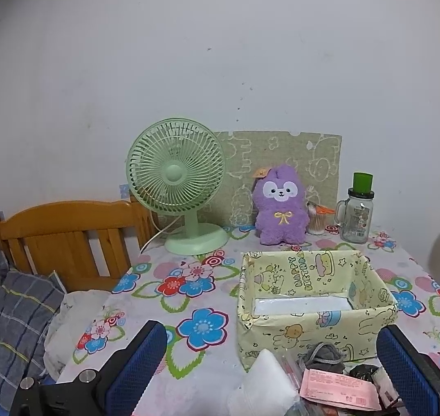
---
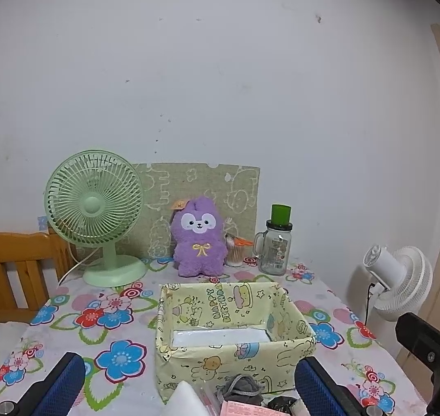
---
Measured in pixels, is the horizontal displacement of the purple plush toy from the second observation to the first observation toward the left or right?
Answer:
right
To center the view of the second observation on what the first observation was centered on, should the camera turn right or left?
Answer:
left
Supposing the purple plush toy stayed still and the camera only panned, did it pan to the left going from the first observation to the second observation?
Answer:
no
